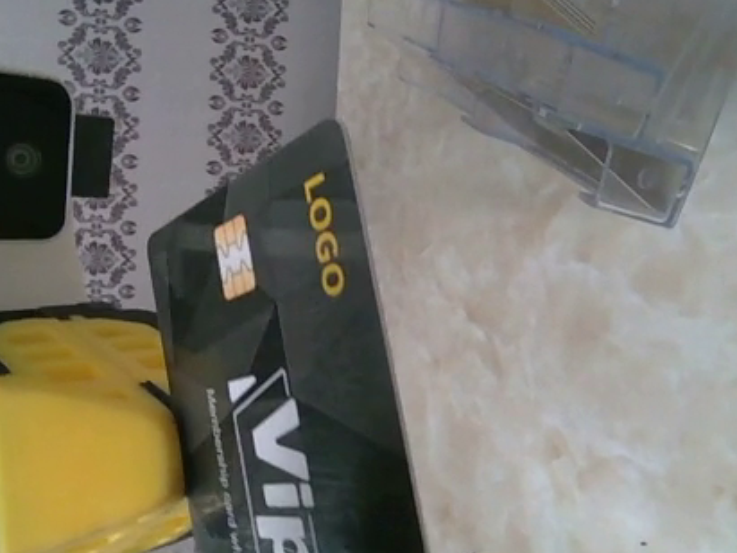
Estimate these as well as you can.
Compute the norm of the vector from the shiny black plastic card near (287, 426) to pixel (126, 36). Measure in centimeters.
61.8 centimeters

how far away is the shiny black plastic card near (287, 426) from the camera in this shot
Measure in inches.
3.7 inches

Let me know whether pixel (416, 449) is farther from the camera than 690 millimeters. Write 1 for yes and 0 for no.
0

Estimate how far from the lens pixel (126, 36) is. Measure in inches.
24.7 inches

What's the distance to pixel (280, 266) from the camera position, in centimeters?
9.4 centimeters

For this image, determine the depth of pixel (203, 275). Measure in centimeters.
10.8 centimeters

